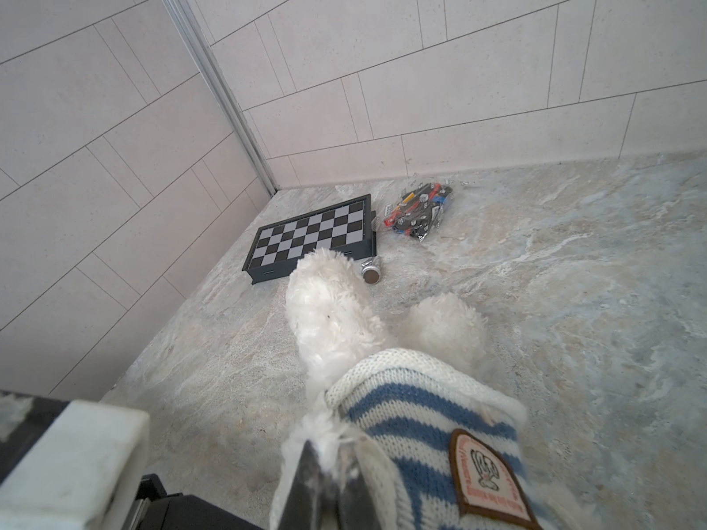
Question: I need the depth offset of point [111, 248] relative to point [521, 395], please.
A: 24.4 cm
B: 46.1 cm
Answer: A: 24.4 cm

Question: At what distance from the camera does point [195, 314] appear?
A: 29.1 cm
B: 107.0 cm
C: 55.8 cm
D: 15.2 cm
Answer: C: 55.8 cm

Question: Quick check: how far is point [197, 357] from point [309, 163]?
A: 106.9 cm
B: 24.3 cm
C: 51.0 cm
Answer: C: 51.0 cm

